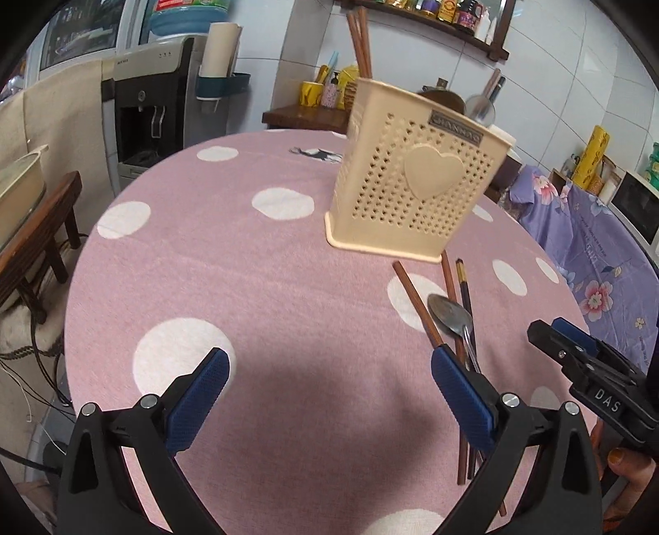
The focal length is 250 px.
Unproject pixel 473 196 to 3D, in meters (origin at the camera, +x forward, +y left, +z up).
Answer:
(0.203, -0.135, 0.075)

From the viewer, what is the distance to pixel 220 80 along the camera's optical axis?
0.463m

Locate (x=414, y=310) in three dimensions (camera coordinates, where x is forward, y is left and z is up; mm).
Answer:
(208, -72, -30)

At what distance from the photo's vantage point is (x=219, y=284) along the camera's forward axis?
18.1cm

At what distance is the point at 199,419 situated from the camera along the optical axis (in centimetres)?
7.3

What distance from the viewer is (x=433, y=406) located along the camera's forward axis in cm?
14.9

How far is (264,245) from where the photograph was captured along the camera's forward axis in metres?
0.222

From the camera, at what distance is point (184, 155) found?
12.93 inches

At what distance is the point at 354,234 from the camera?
0.235 m

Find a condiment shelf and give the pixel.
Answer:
[464,36]

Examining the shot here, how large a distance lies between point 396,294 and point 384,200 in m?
0.083

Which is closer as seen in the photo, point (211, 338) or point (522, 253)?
point (211, 338)

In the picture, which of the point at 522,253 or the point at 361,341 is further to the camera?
the point at 522,253

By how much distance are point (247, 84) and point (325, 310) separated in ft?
2.556

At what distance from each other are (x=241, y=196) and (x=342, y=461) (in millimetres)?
275

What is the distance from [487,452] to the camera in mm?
52

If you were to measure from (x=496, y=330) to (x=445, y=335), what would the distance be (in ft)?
0.244

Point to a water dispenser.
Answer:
(152, 103)

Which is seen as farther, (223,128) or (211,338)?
(223,128)
